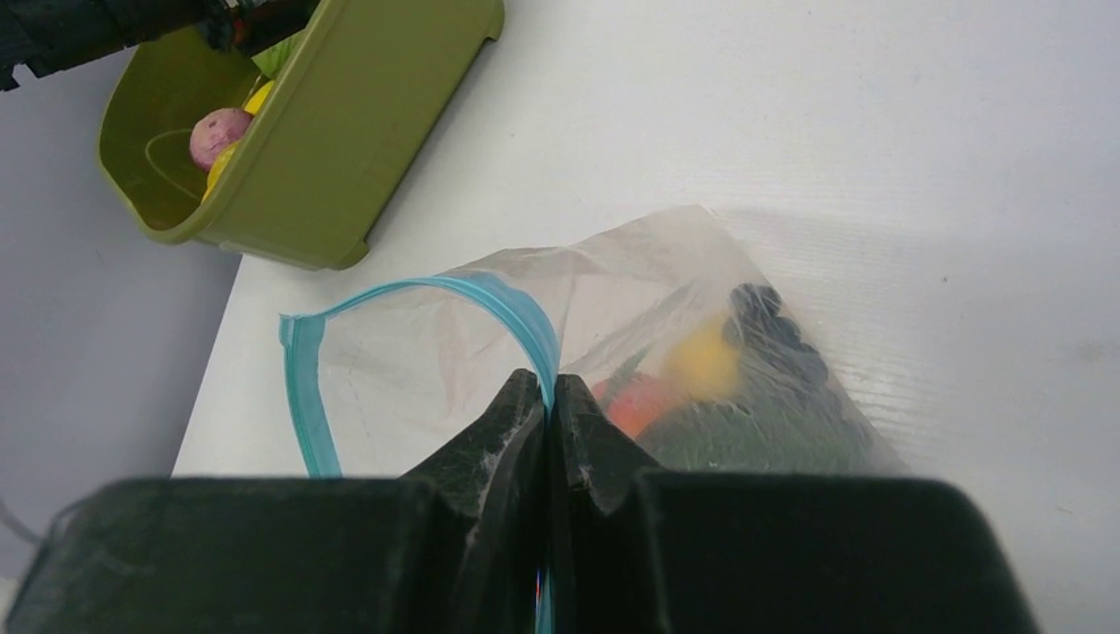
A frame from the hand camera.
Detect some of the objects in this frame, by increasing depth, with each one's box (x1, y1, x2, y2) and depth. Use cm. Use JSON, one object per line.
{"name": "yellow toy fruit", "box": [663, 316, 741, 402], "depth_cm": 35.9}
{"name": "dark purple grape bunch", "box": [724, 283, 828, 388], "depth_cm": 36.0}
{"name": "olive green plastic bin", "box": [99, 0, 505, 269], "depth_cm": 46.7}
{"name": "pink round toy", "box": [190, 108, 254, 172], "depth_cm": 56.8}

